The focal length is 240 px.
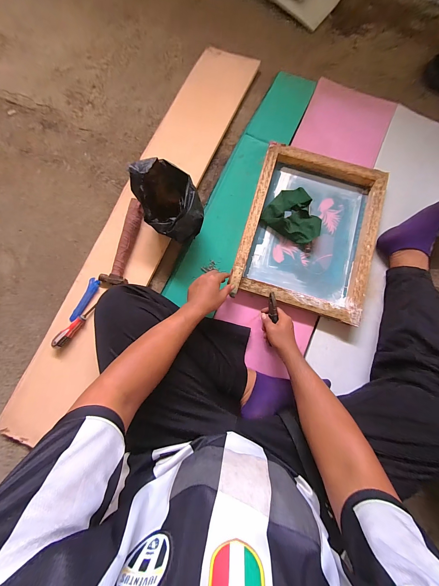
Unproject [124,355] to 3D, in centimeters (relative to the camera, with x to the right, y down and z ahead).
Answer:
(-16.4, 10.9, 40.8)

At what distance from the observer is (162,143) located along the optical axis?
28.99 inches

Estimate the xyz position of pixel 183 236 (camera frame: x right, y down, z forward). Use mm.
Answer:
(-95, -148, 618)

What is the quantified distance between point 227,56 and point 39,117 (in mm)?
649

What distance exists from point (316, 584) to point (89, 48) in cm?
130.9

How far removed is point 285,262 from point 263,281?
89 mm

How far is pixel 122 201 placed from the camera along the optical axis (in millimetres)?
704

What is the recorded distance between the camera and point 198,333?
1.886ft

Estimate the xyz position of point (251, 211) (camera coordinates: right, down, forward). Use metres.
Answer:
(0.094, -0.239, 0.691)

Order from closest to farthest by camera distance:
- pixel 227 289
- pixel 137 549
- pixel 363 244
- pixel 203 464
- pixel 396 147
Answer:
pixel 137 549, pixel 203 464, pixel 227 289, pixel 363 244, pixel 396 147

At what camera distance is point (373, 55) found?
0.77m

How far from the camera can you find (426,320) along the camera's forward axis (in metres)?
0.54

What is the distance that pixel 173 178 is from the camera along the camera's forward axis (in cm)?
64.5

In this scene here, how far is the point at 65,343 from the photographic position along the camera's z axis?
646 millimetres

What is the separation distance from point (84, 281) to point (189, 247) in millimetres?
319

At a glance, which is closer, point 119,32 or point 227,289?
point 227,289

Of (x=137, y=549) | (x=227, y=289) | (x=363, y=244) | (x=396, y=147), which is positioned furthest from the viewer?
(x=396, y=147)

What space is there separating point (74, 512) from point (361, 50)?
4.260ft

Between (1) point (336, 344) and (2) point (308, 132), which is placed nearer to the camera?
(1) point (336, 344)

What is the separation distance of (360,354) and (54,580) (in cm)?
68.1

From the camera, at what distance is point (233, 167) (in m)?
0.74

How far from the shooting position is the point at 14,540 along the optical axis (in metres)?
0.19

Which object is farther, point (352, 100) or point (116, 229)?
point (352, 100)
